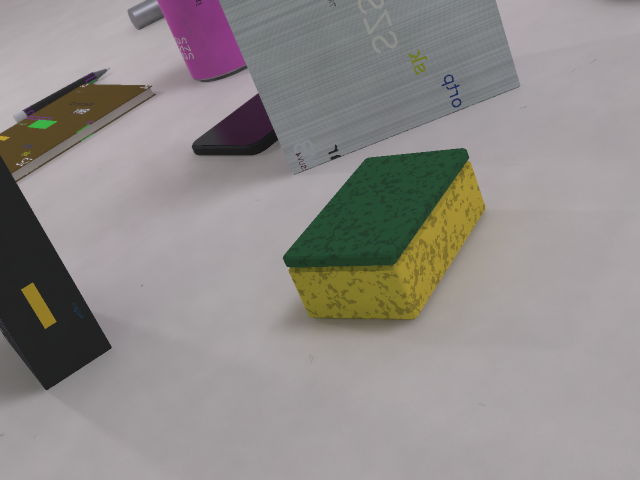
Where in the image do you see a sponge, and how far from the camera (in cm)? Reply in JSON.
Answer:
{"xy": [387, 236], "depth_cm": 40.7}

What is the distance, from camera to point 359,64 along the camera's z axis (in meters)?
0.57

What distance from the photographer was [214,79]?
836 mm

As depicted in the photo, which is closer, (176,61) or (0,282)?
(0,282)

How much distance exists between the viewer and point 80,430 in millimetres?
433

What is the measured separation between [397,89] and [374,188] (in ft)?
0.47

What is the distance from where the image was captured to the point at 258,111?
2.291 feet

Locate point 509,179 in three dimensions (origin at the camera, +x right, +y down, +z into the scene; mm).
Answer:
(97, -31, 488)

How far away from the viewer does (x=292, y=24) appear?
552mm

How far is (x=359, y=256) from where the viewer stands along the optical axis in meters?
0.40

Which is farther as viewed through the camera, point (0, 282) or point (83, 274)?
point (83, 274)

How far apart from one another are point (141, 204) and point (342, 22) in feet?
0.63

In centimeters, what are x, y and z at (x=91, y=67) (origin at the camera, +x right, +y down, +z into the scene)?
(-25.5, -19.2, 106.6)

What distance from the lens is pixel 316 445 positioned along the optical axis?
36.3 cm

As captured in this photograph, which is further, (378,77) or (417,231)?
(378,77)

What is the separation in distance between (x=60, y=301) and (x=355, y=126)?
0.21 metres

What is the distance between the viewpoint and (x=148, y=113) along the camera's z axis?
2.718 feet

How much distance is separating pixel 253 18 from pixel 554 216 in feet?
0.71
